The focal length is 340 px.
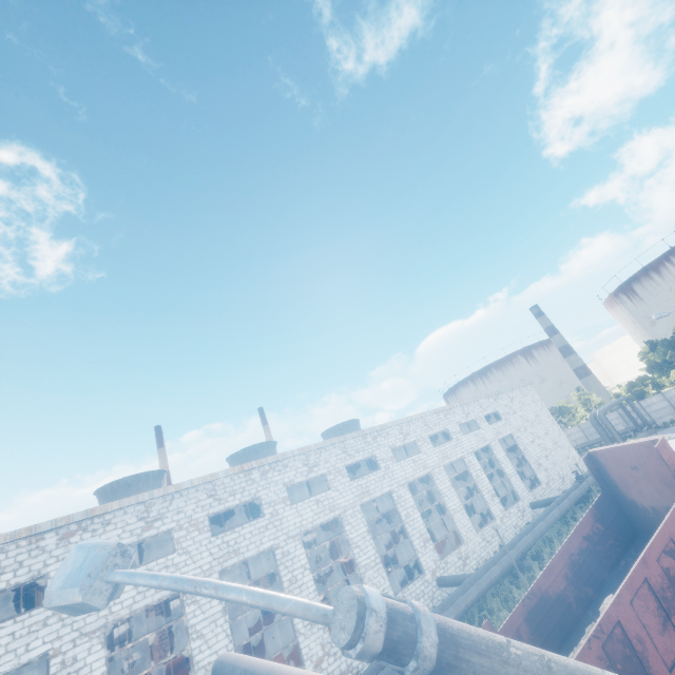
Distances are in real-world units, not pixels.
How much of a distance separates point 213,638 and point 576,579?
14.5 metres

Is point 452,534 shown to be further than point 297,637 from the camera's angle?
Yes

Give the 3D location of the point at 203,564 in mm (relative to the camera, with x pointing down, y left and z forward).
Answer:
(10675, 6316, 15852)

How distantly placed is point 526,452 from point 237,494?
1150 inches

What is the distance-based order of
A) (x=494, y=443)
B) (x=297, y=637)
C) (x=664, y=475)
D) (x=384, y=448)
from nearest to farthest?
(x=664, y=475)
(x=297, y=637)
(x=384, y=448)
(x=494, y=443)

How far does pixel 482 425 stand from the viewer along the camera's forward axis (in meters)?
32.8

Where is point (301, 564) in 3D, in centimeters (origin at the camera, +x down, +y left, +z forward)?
(1209, 194, 1795)

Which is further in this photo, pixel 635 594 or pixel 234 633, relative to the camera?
pixel 234 633

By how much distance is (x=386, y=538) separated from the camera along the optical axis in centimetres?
3659

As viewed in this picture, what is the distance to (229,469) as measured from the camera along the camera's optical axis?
18562mm

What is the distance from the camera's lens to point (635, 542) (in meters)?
10.3

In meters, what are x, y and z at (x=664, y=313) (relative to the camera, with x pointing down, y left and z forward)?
(-1.64, -22.61, 23.30)

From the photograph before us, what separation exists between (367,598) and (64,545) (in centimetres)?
1836

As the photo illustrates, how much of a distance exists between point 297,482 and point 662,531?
16.5 m

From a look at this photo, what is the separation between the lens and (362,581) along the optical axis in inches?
755

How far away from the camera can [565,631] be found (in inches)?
373

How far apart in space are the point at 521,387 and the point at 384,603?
45.5m

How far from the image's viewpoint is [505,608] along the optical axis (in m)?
16.6

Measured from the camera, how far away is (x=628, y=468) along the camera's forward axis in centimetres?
1007

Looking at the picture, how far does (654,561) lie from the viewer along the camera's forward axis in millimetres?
7621

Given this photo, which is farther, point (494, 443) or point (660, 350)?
point (660, 350)

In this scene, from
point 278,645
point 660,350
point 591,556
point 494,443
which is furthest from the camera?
point 660,350

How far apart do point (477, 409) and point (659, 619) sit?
27530 millimetres
